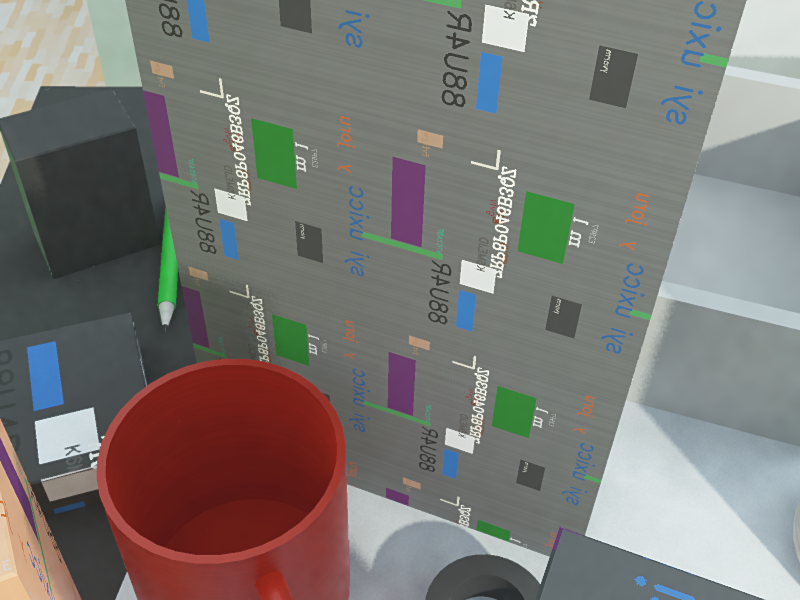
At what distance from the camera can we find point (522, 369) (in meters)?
0.351

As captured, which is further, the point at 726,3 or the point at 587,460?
the point at 587,460

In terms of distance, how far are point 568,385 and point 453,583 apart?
106 mm

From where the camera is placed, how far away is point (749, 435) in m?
0.476

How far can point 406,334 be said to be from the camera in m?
0.362

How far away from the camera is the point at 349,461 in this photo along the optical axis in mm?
437

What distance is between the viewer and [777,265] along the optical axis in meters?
0.555

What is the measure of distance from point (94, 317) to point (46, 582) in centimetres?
27.1

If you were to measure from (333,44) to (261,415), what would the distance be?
0.548ft

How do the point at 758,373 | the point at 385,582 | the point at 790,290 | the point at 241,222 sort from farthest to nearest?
the point at 790,290 > the point at 758,373 > the point at 385,582 > the point at 241,222

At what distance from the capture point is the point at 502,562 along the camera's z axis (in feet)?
1.328

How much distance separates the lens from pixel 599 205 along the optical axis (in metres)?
0.288

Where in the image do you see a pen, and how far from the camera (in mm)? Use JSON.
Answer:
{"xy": [167, 277], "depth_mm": 529}

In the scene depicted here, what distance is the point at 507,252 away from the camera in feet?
1.033

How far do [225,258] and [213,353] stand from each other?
62 mm

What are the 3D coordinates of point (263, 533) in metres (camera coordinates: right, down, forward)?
(-0.060, 0.102, 0.429)

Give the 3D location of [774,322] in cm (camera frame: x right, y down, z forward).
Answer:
(16.2, 1.0, 42.5)

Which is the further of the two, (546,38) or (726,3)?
(546,38)
